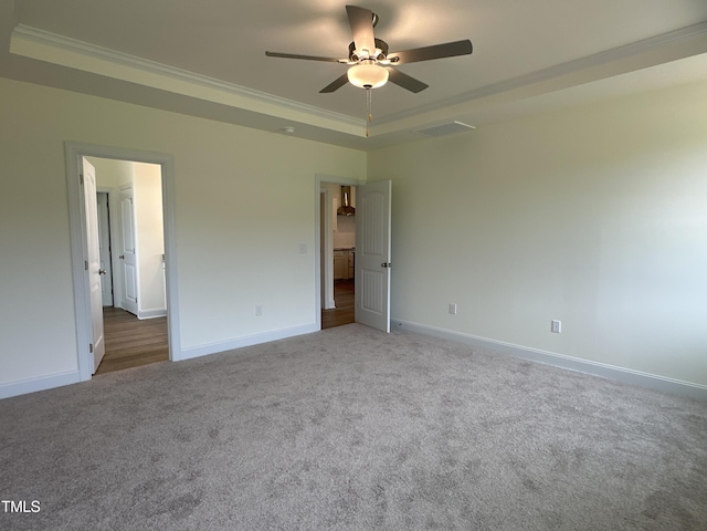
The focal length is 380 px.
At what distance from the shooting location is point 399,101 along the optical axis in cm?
394

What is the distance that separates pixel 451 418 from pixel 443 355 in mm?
1441

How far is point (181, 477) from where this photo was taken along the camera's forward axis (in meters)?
2.13

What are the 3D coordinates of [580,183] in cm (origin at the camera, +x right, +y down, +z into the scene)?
(218, -79, 363)

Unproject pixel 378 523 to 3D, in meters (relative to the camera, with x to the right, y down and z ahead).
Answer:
(0.12, 1.23, 1.80)

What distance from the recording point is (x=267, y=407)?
2965 mm

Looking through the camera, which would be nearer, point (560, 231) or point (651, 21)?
point (651, 21)

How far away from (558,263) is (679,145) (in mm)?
1353

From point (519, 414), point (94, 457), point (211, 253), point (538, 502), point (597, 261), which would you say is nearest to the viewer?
point (538, 502)

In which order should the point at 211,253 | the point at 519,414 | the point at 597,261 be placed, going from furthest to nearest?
the point at 211,253
the point at 597,261
the point at 519,414

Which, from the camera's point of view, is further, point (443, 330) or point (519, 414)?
point (443, 330)

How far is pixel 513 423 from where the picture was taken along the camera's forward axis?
2.72 meters

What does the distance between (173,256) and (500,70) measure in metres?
3.58

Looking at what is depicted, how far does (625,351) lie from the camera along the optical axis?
3467 millimetres

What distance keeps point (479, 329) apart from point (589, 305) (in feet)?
3.94

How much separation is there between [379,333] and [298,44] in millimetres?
3552

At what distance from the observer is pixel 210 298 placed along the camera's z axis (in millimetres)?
4250

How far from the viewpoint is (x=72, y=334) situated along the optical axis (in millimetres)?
3418

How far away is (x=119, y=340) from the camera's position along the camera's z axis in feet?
15.8

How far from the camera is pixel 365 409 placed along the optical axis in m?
2.92

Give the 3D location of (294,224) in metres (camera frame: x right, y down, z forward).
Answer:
(-0.77, -0.54, 4.94)

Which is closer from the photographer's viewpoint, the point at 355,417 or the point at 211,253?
the point at 355,417

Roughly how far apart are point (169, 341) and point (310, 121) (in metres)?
2.86
